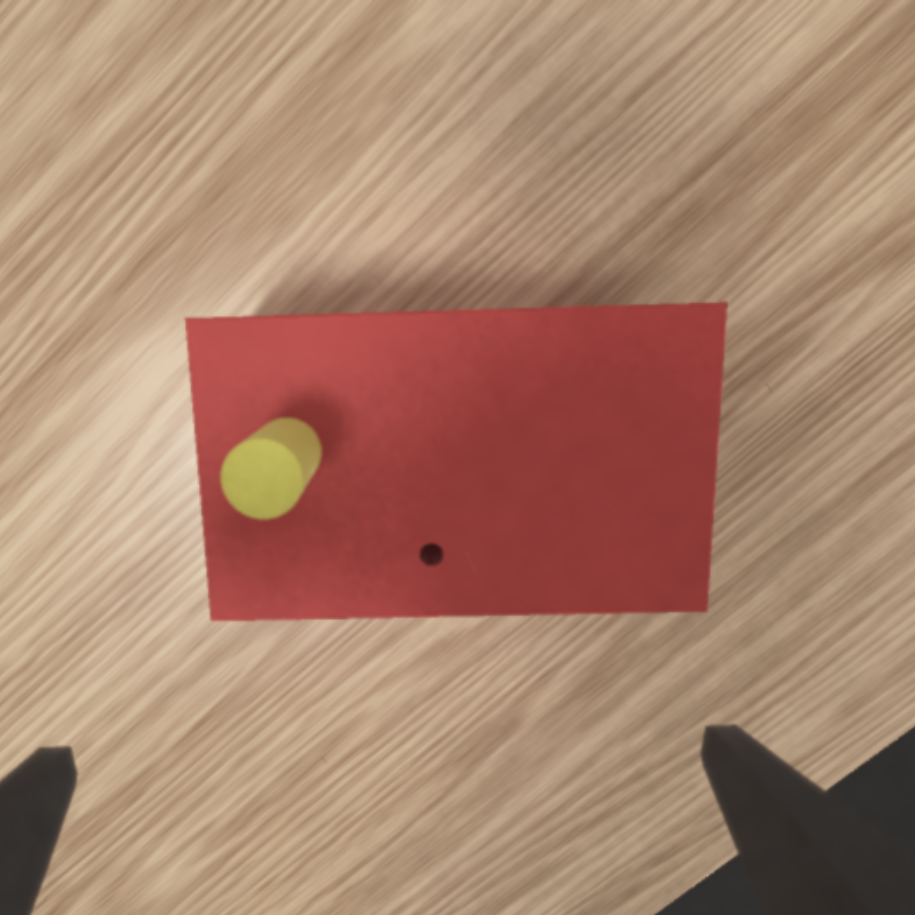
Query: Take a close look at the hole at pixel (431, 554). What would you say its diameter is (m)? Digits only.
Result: 0.005
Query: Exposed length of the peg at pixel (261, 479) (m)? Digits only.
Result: 0.027
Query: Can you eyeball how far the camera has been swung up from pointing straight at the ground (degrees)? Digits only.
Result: 11
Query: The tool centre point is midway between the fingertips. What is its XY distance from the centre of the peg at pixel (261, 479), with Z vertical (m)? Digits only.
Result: 0.036
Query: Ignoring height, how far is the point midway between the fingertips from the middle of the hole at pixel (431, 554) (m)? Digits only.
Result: 0.010
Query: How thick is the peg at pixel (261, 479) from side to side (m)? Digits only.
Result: 0.014
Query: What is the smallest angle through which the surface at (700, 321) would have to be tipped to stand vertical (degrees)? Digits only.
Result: 90
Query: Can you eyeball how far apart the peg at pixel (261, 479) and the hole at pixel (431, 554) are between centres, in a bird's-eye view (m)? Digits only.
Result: 0.037
